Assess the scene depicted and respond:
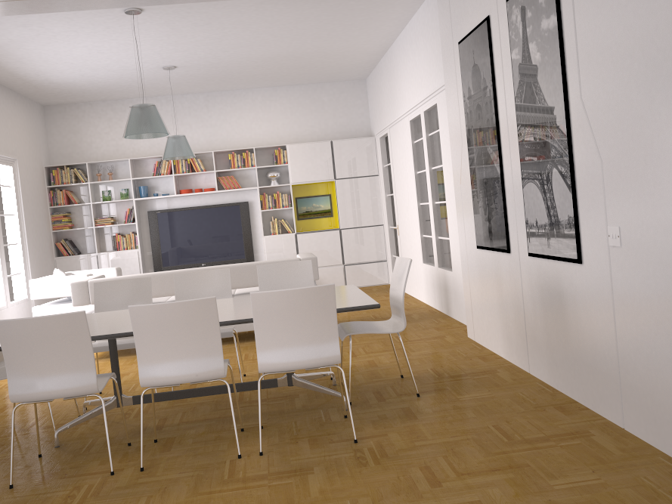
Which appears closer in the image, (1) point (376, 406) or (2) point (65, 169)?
(1) point (376, 406)

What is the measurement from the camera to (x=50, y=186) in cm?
1060

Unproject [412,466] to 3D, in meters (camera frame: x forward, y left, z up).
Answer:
(3.43, -0.39, -1.09)

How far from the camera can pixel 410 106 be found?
333 inches

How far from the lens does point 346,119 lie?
37.5 ft

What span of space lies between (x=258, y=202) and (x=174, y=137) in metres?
2.49

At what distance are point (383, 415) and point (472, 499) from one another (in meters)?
1.32

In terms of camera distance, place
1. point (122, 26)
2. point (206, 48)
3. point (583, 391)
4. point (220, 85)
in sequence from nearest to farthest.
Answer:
point (583, 391) < point (122, 26) < point (206, 48) < point (220, 85)

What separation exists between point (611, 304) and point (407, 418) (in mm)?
1401

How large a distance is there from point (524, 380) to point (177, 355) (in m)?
2.48

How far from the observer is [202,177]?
11.1 m

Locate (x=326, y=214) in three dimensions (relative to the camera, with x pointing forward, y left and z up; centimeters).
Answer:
(1137, 15, 64)

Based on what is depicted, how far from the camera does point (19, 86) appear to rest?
30.6 feet

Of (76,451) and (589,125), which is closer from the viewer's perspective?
(589,125)

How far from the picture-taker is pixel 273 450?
3851 millimetres

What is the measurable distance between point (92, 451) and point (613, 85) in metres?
3.64

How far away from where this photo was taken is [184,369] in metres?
3.73

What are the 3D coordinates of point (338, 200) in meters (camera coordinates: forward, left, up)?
(11.09, -0.04, 0.85)

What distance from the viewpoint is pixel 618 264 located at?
139 inches

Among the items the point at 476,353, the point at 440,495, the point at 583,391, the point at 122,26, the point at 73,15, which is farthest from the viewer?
the point at 122,26

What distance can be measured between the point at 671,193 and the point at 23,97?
953cm

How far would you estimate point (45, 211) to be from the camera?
1047 centimetres

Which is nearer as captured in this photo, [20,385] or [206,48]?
[20,385]
